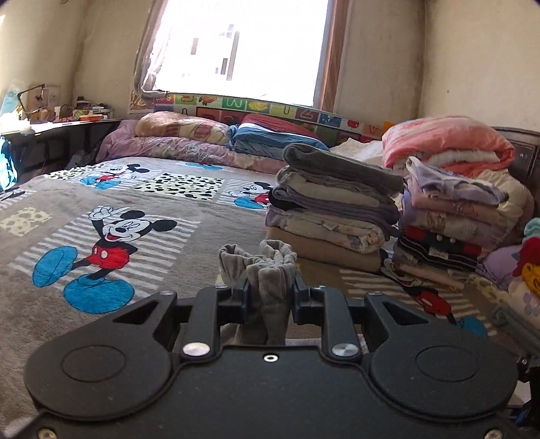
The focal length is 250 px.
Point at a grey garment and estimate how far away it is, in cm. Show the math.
Position in the image: (302, 157)
Edges: (340, 179), (346, 157)
Size in the image = √((346 − 340)² + (179 − 157)²) = 23 px
Actual size ≈ 4.4 cm
Distance from the camera = focal length × actual size ÷ size in the image = 250 × 4.4 ÷ 23 = 47.8 cm
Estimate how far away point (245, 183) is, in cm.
100.2
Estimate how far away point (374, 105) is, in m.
1.701
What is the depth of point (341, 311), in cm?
8.2
